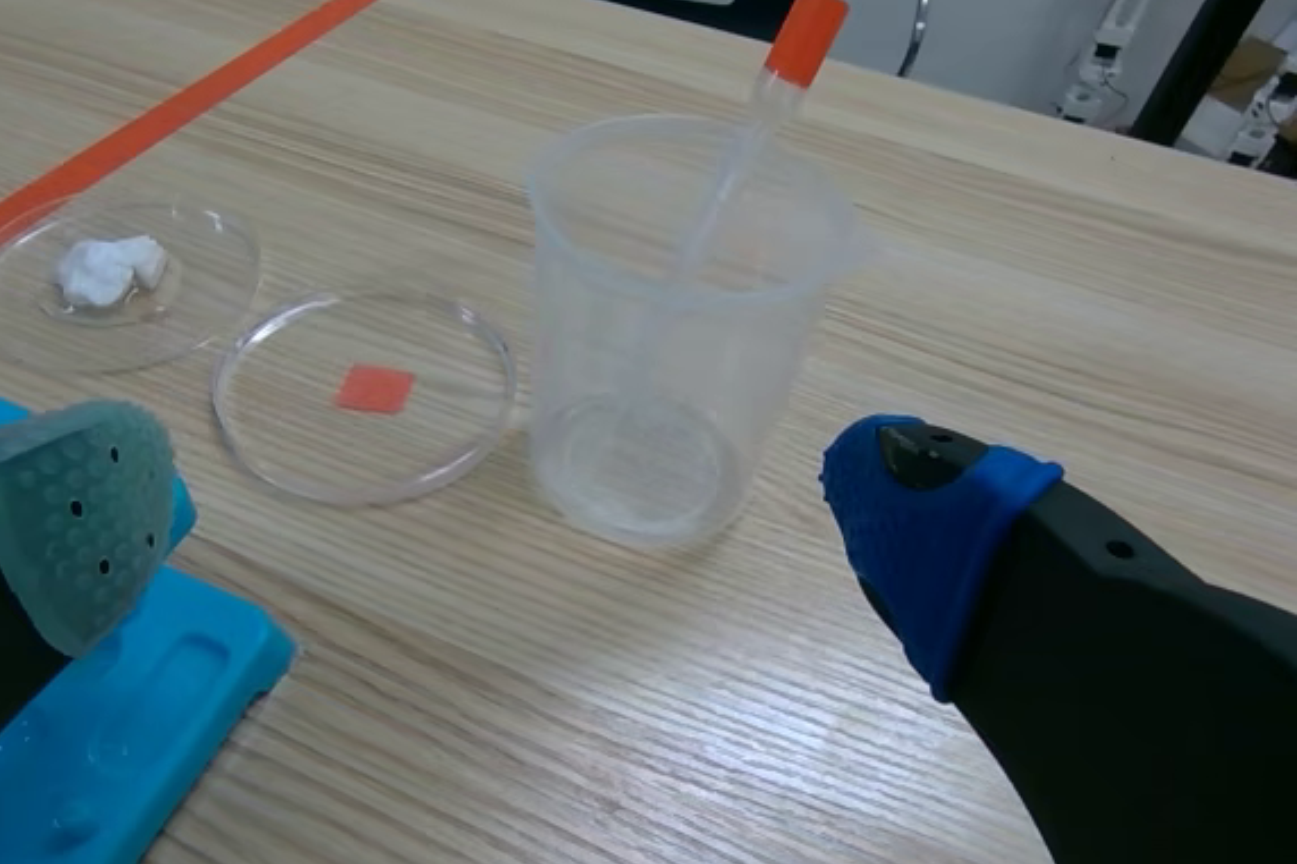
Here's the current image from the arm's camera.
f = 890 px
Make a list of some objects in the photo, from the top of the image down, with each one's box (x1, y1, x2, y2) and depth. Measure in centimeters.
- clear plastic beaker: [528, 116, 859, 547], 20.2 cm
- white cotton ball: [118, 236, 168, 290], 29.5 cm
- white cotton ball: [61, 263, 134, 308], 28.6 cm
- clear petri dish: [213, 290, 517, 506], 27.8 cm

